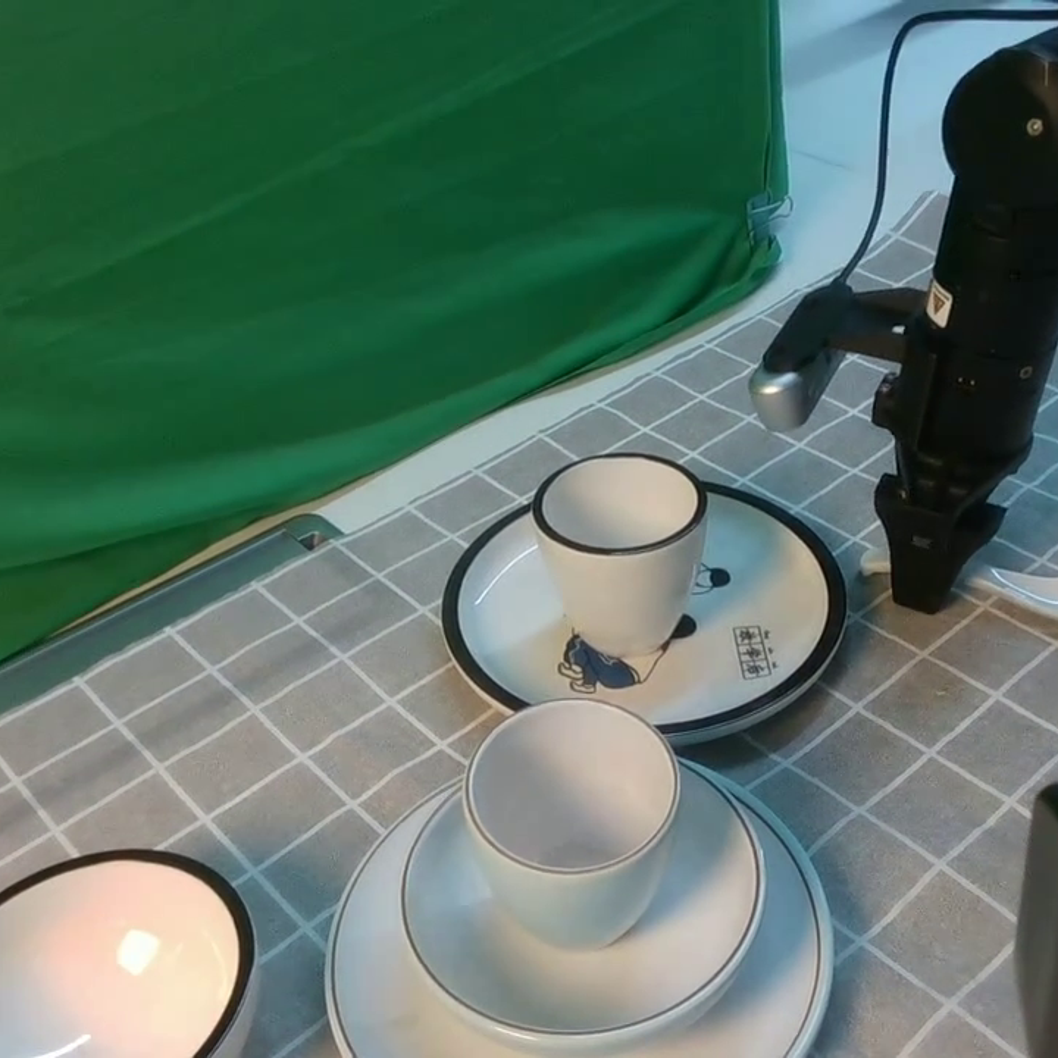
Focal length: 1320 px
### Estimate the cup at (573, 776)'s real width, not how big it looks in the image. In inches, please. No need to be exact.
About 3 in.

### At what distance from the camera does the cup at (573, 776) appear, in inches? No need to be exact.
About 18 in.

